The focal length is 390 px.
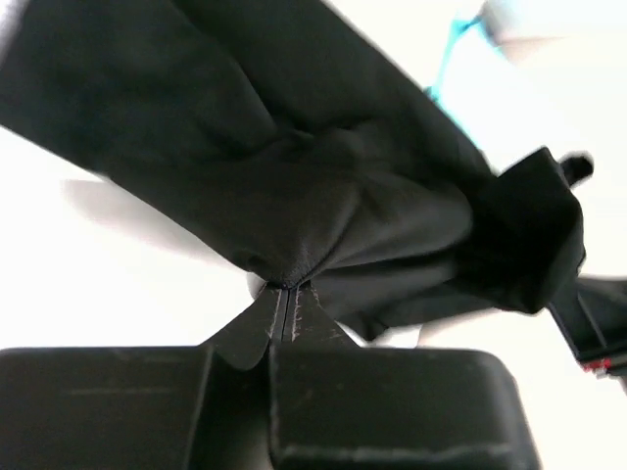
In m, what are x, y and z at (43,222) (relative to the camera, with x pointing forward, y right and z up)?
(0.269, -0.185, 0.011)

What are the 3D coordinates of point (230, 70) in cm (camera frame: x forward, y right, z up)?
(26.6, -5.2, 11.7)

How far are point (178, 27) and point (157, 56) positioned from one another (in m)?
0.03

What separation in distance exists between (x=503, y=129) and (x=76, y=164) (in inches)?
29.00

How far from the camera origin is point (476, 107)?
71.8 centimetres

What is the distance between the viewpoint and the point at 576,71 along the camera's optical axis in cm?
68.3

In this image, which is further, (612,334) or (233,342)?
(612,334)

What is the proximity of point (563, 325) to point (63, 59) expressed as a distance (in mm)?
445

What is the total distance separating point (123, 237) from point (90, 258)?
2.9 cm

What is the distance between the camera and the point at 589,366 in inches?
13.26

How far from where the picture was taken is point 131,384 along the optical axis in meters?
0.03

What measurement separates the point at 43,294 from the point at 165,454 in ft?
1.02

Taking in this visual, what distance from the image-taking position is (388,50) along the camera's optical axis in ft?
1.64

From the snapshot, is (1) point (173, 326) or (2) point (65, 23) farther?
(1) point (173, 326)

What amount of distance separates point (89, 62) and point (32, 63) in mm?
31

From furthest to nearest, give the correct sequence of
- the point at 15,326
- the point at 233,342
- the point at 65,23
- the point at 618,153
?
1. the point at 618,153
2. the point at 15,326
3. the point at 65,23
4. the point at 233,342

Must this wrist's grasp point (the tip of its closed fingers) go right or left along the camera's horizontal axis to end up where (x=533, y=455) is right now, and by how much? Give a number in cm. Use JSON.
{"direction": "right", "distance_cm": 2.3}

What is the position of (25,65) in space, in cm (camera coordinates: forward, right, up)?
(22.9, -16.8, 10.4)

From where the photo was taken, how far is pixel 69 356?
0.03 meters

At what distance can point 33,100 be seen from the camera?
23.5 cm

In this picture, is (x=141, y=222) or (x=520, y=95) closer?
(x=141, y=222)

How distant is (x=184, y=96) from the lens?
259 millimetres

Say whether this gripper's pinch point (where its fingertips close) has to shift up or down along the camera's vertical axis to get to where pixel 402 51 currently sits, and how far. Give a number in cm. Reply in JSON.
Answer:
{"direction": "up", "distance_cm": 27.2}

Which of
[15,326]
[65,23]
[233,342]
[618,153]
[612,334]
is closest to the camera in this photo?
[233,342]

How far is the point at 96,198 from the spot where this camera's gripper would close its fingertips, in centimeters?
21.1

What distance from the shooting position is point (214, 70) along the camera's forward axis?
10.36 inches

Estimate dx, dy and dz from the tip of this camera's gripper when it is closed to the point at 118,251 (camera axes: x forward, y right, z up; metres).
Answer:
(0.161, -0.147, 0.007)
